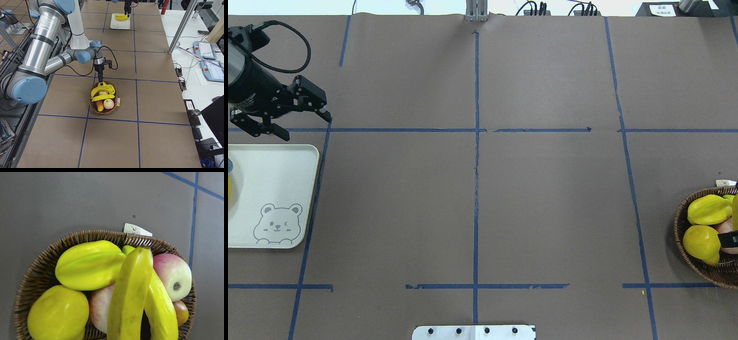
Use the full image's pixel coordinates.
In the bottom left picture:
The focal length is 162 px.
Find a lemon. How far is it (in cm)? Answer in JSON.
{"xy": [57, 313], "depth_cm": 18.9}
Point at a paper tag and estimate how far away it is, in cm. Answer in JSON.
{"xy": [137, 229], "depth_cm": 31.5}
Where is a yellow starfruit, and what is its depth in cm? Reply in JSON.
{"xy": [89, 264], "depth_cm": 21.2}
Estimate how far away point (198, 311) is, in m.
0.387
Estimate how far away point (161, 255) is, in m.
0.283
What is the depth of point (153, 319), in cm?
22.2
